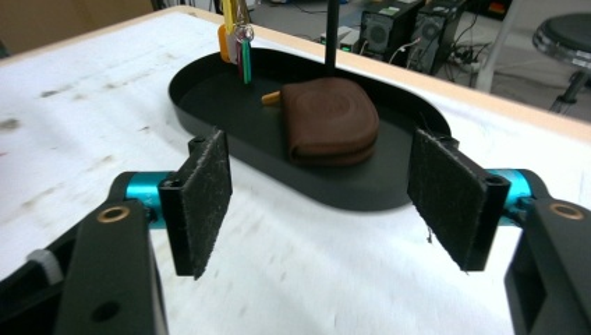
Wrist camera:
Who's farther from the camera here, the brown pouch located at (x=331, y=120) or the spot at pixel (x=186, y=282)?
The brown pouch located at (x=331, y=120).
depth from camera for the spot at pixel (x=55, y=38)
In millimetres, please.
1412 mm.
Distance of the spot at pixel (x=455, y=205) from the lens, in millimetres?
87 mm.
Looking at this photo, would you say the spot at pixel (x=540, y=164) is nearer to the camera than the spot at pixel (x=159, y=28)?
Yes.
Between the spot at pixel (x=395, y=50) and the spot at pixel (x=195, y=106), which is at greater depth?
The spot at pixel (x=395, y=50).
